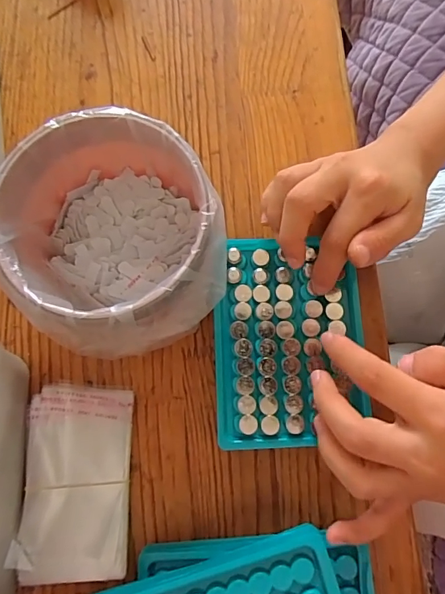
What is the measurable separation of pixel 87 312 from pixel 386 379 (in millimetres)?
152

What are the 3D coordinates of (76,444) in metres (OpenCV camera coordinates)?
(-0.090, 0.091, 0.278)

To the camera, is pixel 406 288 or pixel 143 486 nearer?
pixel 143 486

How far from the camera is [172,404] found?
288mm

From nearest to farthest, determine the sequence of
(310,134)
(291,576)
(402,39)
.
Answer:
1. (291,576)
2. (310,134)
3. (402,39)

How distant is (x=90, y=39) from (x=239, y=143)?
5.88 inches

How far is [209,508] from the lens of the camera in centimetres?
27.5

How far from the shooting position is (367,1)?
55.3 centimetres

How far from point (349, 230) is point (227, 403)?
12.9 cm

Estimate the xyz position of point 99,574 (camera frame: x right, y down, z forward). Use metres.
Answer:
(-0.071, 0.160, 0.262)

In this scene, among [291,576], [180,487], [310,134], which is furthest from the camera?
[310,134]

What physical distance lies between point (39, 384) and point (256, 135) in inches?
9.11

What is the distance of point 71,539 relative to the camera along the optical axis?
0.869 feet

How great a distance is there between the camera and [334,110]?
0.321 m

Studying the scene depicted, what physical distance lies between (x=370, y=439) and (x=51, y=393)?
0.196m

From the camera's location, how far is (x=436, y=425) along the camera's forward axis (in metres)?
0.203

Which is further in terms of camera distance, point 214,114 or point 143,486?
point 214,114

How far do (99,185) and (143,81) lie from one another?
0.327 feet

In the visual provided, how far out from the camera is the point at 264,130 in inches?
12.60

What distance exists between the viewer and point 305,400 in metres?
0.270

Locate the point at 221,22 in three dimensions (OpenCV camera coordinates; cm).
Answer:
(-0.1, -22.1, 33.7)

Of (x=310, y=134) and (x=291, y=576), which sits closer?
(x=291, y=576)

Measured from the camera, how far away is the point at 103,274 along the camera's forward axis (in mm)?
280
